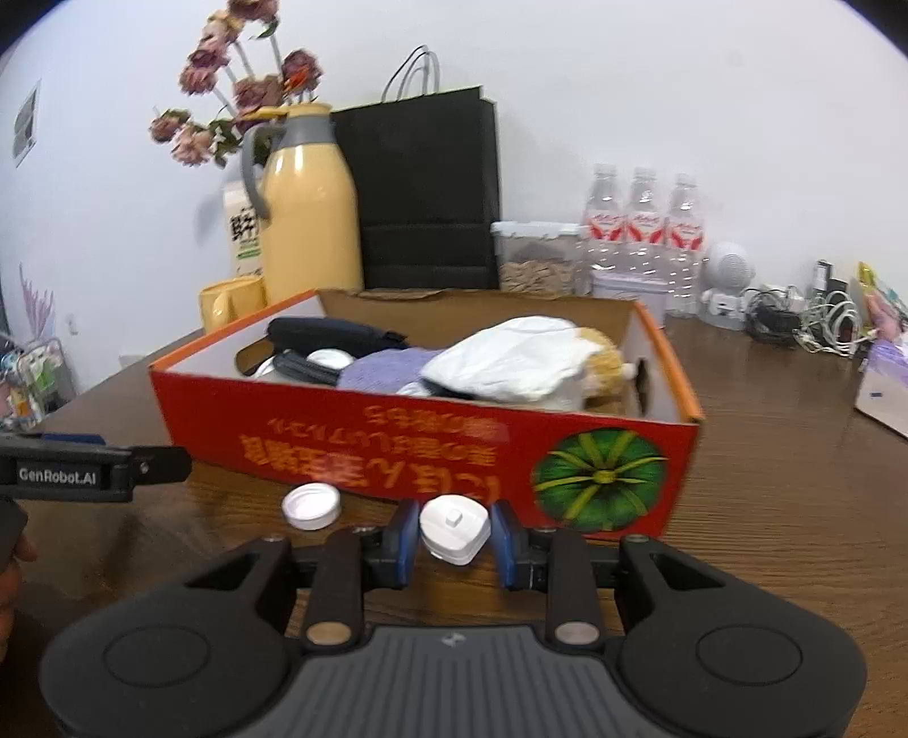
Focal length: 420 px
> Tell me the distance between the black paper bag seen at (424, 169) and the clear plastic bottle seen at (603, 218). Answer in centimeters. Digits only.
26.7
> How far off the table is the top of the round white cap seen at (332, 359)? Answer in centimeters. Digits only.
5.6
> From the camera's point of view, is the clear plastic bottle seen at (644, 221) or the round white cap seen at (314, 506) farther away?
clear plastic bottle
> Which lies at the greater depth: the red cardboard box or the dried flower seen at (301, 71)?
dried flower
